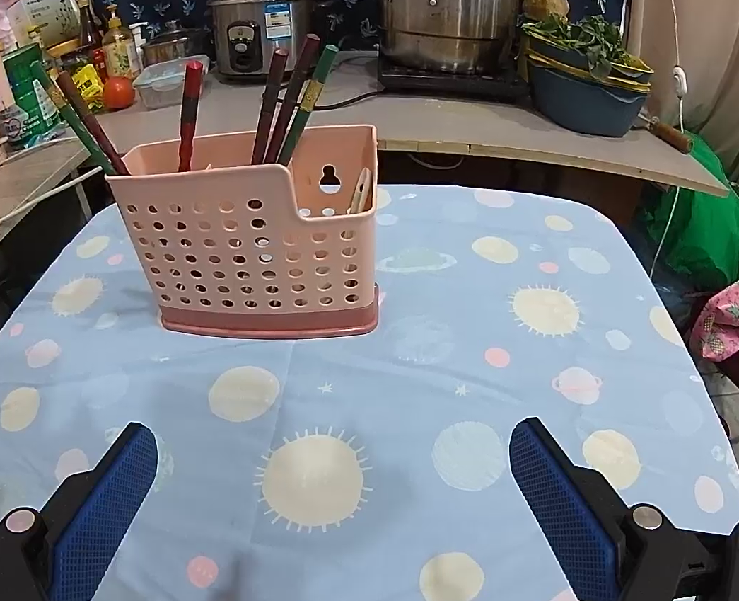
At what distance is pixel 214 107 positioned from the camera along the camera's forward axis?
0.701m

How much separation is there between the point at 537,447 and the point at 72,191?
75.7 cm

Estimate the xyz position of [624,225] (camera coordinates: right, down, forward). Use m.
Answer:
(0.517, -0.150, 0.769)

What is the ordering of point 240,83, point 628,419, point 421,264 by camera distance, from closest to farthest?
1. point 628,419
2. point 421,264
3. point 240,83

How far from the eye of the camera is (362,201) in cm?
31.1

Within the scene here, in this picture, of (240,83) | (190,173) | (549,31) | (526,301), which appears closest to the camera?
(190,173)

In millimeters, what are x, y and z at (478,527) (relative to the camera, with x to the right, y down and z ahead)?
(65, 130, 225)

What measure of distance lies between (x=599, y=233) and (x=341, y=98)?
48.1 centimetres

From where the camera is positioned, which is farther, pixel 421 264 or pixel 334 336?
pixel 421 264

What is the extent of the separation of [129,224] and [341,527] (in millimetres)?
251

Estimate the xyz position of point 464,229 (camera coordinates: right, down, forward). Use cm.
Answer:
(10.2, -7.5, 45.4)

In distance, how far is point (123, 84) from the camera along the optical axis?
28.67 inches

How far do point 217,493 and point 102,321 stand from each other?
0.707ft

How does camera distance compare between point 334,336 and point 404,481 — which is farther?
point 334,336

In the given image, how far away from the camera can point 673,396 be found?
0.940 feet

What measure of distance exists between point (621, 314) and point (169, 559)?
15.93 inches

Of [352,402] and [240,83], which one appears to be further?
[240,83]

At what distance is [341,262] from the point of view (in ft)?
0.987

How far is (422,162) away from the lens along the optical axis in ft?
2.043

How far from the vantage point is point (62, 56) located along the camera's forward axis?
711 millimetres

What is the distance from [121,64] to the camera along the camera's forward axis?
810 mm

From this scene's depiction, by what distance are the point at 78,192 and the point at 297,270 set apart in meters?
0.539

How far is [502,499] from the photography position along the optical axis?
23.6 centimetres
